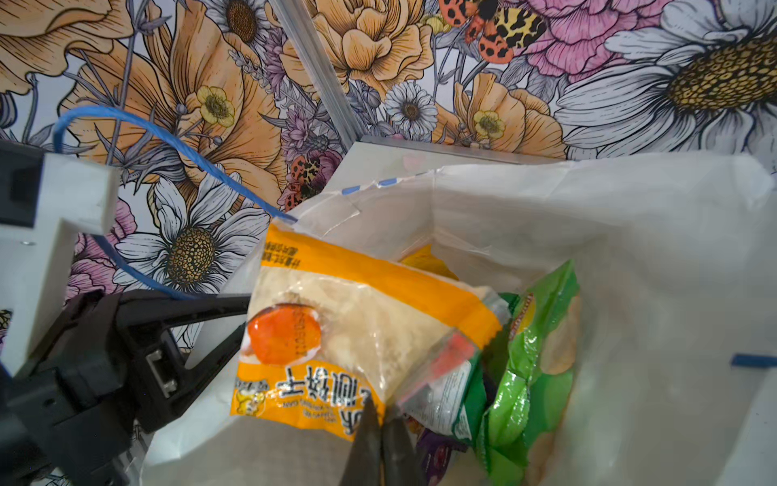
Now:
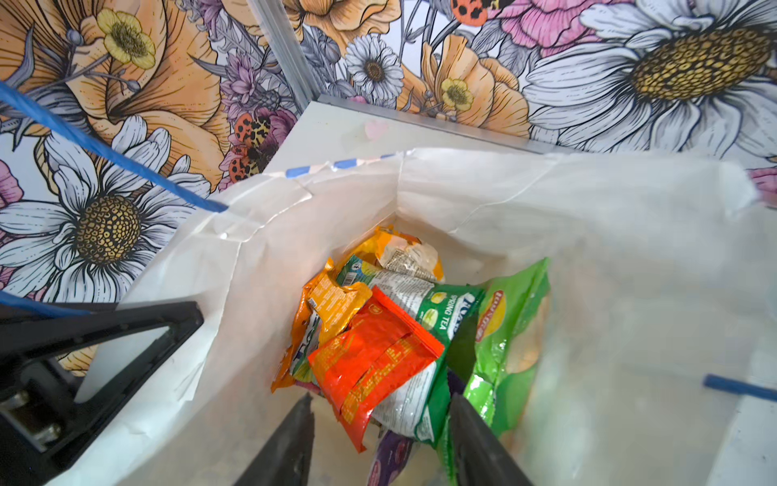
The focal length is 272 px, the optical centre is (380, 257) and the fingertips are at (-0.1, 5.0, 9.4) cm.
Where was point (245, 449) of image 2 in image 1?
[294, 443]
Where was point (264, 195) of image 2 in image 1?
[324, 210]
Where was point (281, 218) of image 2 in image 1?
[334, 231]
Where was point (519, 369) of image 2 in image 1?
[555, 370]
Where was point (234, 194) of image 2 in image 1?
[302, 210]
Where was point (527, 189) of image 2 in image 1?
[549, 196]
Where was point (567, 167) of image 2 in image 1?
[583, 173]
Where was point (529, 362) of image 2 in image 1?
[566, 364]
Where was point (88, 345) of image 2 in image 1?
[199, 322]
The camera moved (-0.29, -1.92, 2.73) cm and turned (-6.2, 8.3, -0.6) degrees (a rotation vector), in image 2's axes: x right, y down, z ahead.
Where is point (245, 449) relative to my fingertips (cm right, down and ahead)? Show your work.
Same point in image 1: (294, 443)
Lens distortion: small
With the camera's turn undone = (294, 443) rotated by (6.2, -8.3, 0.6) degrees = (254, 411)
Shift in y = 411 − 449 = -38 px
Pixels from centre = 411 − 257 = 154 px
Depth = (focal length × move down − pixels from centre × move ahead) ÷ shift = (272 × (-1.92) − 154 × 2.73) ÷ (-38) = (-522.24 − 420.42) ÷ (-38) = -942.66 ÷ (-38) = 24.8 cm
Right of the camera ≈ -12.4 cm
Down from the camera ≈ 16.3 cm
Offset = (right, down, depth) − fingertips = (-12.4, 16.3, 24.8) − (-0.1, 5.0, 9.4) = (-12.3, 11.3, 15.4) cm
If I closed now, would that point be between the fingertips? no
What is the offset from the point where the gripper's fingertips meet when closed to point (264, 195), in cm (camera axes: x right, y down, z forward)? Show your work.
Same point in image 1: (324, 210)
Lens distortion: small
With the camera's turn undone = (324, 210) rotated by (6.2, -8.3, 0.6) degrees = (280, 175)
Shift in y = 175 − 195 = -20 px
Pixels from centre = 175 − 257 = -82 px
Depth = (focal length × move down − pixels from centre × move ahead) ÷ shift = (272 × (-1.92) − (-82) × 2.73) ÷ (-20) = (-522.24 − (-223.86)) ÷ (-20) = -298.38 ÷ (-20) = 14.9 cm
Right of the camera ≈ -6.3 cm
Down from the camera ≈ -3.2 cm
Offset = (right, down, depth) − fingertips = (-6.3, -3.2, 14.9) − (-0.1, 5.0, 9.4) = (-6.2, -8.2, 5.5) cm
If I closed now, would that point be between the fingertips? no
